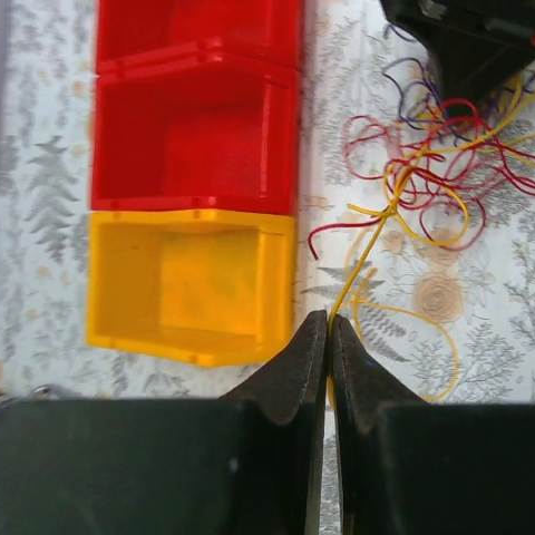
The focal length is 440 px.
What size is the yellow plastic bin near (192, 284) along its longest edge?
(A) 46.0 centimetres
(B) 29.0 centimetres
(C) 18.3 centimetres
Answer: (C)
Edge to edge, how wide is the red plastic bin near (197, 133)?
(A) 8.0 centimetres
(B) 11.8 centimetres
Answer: (B)
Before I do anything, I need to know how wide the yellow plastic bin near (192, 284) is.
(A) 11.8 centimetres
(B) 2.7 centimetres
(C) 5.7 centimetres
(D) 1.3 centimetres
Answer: (A)
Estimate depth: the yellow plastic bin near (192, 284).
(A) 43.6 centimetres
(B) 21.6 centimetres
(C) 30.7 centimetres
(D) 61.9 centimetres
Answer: (A)
